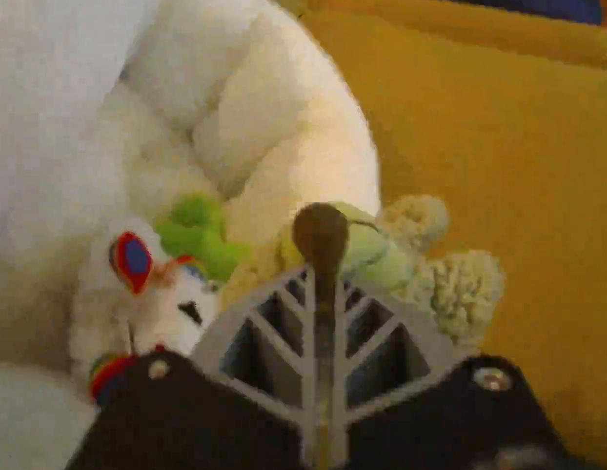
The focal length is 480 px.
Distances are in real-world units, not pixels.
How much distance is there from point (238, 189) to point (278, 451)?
0.385 metres

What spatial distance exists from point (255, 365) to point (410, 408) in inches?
1.45

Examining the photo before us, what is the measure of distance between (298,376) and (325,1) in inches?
35.39

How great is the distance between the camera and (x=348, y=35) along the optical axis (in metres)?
0.706

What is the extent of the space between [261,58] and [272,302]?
362 millimetres

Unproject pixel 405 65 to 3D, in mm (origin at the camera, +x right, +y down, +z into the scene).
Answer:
(147, -239, 649)

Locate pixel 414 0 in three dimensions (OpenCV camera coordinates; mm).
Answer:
(216, -446, 843)

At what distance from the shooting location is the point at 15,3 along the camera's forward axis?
0.181 m

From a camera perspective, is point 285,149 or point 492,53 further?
point 492,53

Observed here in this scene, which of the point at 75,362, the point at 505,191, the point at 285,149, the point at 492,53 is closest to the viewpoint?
the point at 75,362

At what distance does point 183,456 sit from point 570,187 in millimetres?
533

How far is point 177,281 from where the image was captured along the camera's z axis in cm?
27.4

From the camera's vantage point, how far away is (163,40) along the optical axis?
0.437m

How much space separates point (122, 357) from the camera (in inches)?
10.14

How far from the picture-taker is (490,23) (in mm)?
780

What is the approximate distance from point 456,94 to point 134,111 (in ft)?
1.327

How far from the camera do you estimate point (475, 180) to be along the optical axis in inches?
19.99

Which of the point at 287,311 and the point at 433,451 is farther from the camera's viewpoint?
the point at 287,311

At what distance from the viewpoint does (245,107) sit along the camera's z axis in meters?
0.426

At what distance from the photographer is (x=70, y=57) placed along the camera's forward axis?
0.226m

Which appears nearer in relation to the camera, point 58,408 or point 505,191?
point 58,408

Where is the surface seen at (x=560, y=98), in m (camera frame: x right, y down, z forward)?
(0.346, -0.175, 0.589)

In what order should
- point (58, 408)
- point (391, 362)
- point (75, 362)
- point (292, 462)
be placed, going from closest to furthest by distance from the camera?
1. point (292, 462)
2. point (391, 362)
3. point (58, 408)
4. point (75, 362)
